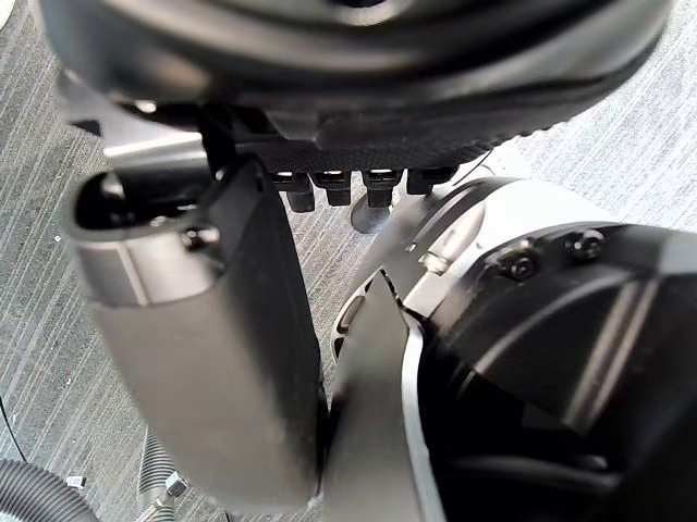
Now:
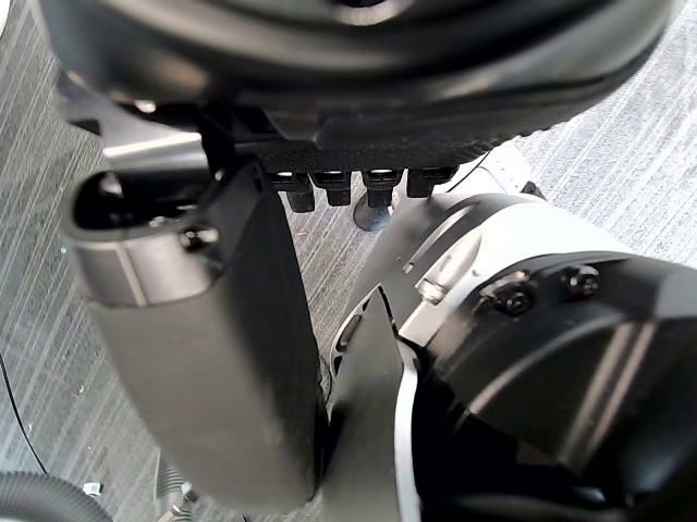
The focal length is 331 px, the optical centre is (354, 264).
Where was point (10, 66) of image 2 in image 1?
[14, 52]
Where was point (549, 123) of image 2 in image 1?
on the gripper
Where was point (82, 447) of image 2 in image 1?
[65, 440]
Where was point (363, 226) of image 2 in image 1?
[360, 229]
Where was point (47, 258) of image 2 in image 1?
[40, 246]
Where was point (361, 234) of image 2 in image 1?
[357, 236]
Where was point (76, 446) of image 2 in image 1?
[60, 439]
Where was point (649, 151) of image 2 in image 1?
[644, 167]
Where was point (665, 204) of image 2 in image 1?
[658, 220]
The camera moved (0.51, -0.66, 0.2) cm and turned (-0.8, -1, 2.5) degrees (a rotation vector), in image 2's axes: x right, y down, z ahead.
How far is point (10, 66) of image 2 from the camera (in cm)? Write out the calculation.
In image 1: (14, 52)
Lens distortion: too large to triangulate
Depth by eye ≈ 62.5 cm
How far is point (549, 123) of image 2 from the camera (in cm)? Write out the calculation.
In image 1: it moves with the camera, so can't triangulate
Depth by eye ≈ 5.5 cm
